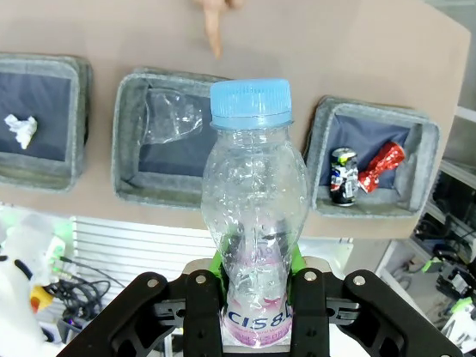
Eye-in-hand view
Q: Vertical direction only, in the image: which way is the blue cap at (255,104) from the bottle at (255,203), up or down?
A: up
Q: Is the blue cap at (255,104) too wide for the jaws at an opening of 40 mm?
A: no
